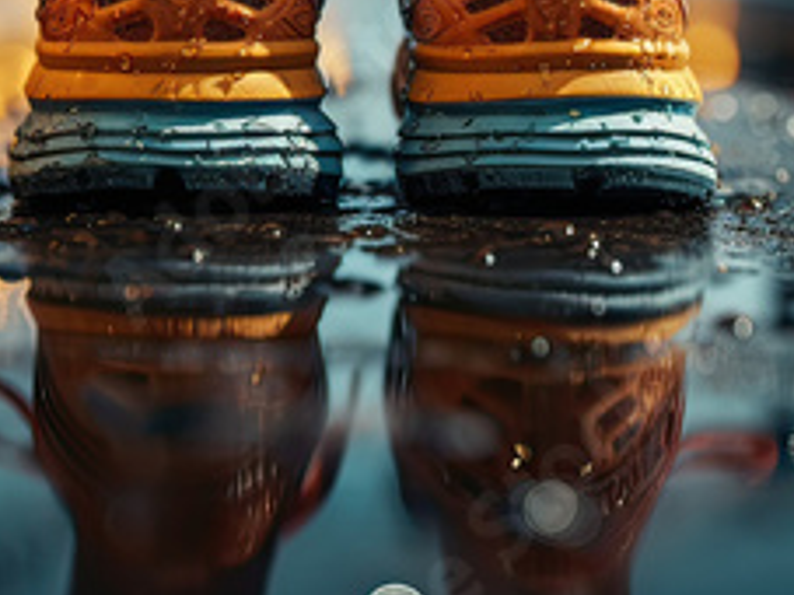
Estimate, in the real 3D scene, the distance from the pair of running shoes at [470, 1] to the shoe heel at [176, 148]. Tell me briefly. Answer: Estimated: 3.4 in.
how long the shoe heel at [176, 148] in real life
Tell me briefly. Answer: Somewhere around 3.3 in.
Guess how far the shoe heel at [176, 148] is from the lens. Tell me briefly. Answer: Estimated at 25.8 in.
